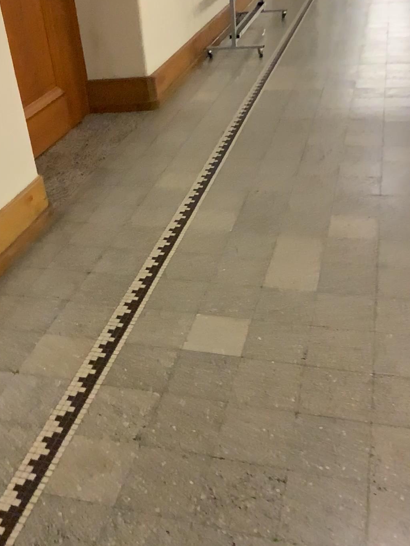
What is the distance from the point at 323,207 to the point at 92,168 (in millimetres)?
1314

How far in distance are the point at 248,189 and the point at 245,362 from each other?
125 cm

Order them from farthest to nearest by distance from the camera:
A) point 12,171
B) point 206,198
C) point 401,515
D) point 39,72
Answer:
point 39,72
point 206,198
point 12,171
point 401,515

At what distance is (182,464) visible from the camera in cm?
171

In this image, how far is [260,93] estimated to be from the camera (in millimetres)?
4289

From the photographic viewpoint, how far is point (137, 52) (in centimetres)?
412

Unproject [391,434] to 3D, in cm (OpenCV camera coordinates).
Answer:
(49, 43, 175)

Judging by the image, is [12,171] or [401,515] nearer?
[401,515]

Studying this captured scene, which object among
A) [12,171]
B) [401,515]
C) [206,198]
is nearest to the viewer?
[401,515]

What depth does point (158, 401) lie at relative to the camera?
1915mm

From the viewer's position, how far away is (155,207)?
2.99m

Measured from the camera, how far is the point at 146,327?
2230 millimetres

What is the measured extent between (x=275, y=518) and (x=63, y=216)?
6.08ft

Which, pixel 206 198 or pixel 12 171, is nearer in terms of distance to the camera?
pixel 12 171

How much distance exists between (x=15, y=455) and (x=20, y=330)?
1.91 ft

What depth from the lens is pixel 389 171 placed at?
3.13 m

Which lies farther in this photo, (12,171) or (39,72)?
(39,72)

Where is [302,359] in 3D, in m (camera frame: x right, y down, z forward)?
(0.30, 0.27, 2.03)

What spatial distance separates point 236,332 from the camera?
2.16m

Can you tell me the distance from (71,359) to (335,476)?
909 millimetres

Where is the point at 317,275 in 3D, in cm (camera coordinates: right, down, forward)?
(42, 1, 240)

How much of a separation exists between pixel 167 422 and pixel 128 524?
0.33 metres

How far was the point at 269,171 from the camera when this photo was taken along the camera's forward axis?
3.23 metres
